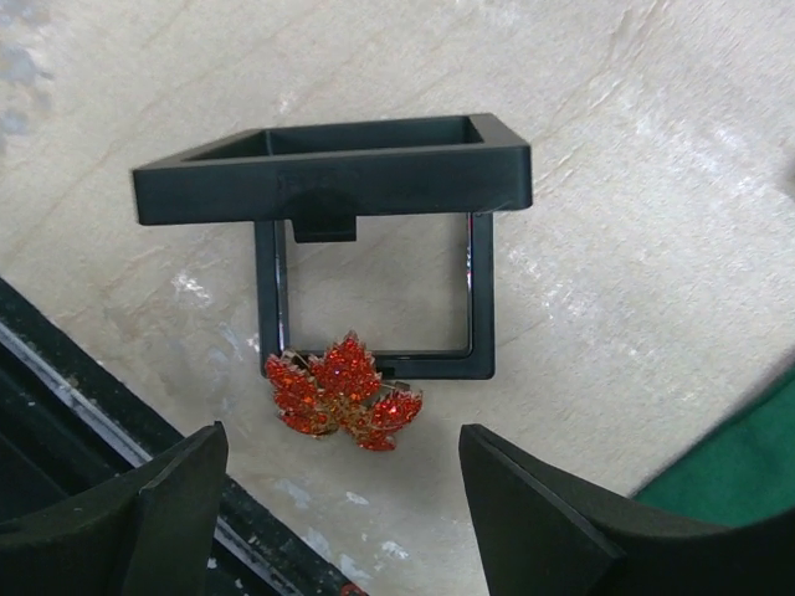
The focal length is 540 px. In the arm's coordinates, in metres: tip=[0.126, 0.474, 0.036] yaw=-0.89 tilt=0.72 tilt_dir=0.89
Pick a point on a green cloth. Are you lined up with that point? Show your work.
Green cloth: at (785, 450)
Spot straight below the gripper: (352, 423)
Error right in the image ≈ 0.122 m
Error up in the image ≈ -0.005 m
Image right, in the arm's axes = (cos(yaw), sin(yaw)) = (cos(-0.89), sin(-0.89)) = (0.629, -0.777)
Image up, in the arm's axes = (-sin(yaw), cos(yaw)) = (0.777, 0.629)
Move = error right * image right + error up * image up = 0.122 * (0.629, -0.777) + (-0.005) * (0.777, 0.629) = (0.073, -0.098) m
New position = tip + move = (0.126, 0.474) + (0.073, -0.098) = (0.199, 0.376) m
Length of the move = sqrt(0.073^2 + (-0.098)^2) = 0.122 m
Lined up (within 0.02 m)? 0.122 >= 0.02, so no
